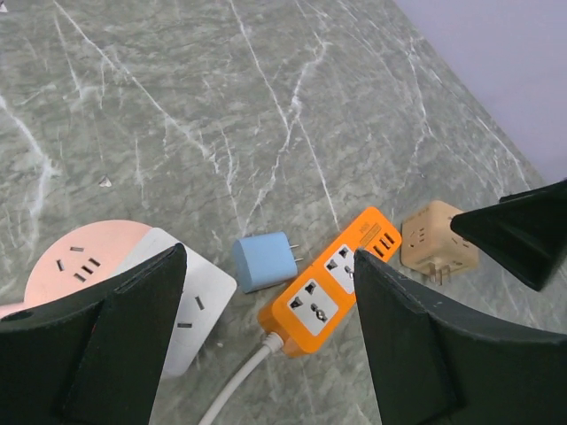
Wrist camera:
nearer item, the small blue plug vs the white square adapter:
The white square adapter
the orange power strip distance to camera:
295 millimetres
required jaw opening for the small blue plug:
47 millimetres
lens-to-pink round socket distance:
225 millimetres
